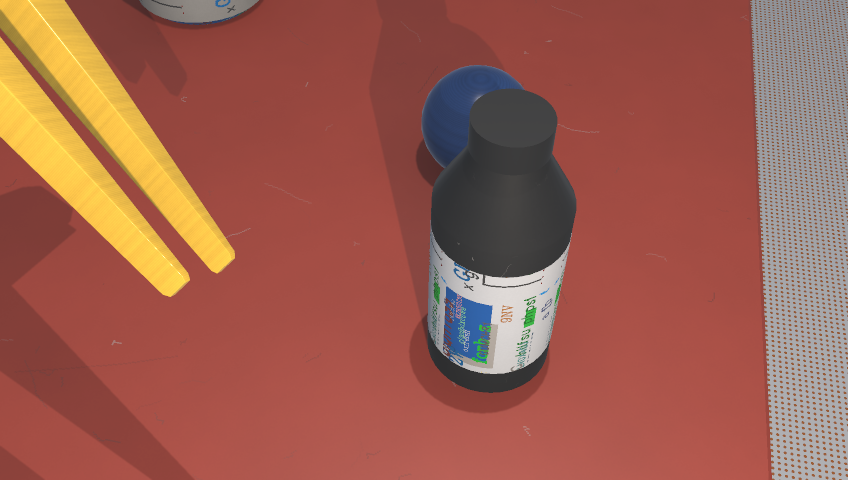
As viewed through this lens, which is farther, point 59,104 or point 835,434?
point 835,434

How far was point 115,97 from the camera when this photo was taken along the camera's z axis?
0.29m

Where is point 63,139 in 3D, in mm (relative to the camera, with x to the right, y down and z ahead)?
(-99, -28, 259)

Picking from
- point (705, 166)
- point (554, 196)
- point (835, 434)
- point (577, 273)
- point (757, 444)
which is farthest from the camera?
point (835, 434)

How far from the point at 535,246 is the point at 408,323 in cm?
10.9

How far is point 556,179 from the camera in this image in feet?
1.10

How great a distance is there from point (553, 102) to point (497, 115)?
0.21 m

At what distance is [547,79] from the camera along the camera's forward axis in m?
0.54

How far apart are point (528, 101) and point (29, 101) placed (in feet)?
0.53

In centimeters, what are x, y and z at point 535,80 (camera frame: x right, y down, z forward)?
(6.4, -9.1, 54.1)

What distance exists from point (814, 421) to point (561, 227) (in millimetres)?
1189

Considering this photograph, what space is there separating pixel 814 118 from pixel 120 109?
5.726 feet

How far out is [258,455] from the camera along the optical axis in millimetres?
384

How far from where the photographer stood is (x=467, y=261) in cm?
34.4

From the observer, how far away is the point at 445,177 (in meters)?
0.35

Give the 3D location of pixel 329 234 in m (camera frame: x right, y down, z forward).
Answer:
(-0.046, -0.003, 0.462)

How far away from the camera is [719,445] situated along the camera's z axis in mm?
390

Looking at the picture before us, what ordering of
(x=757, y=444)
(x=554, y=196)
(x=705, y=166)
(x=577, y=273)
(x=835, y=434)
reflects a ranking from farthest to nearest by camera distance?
(x=835, y=434)
(x=705, y=166)
(x=577, y=273)
(x=757, y=444)
(x=554, y=196)

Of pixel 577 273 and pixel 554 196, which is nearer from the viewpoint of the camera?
pixel 554 196

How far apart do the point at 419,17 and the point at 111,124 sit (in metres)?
0.32

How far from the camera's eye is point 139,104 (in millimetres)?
522

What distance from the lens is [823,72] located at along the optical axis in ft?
6.23

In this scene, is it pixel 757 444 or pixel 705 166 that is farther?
pixel 705 166
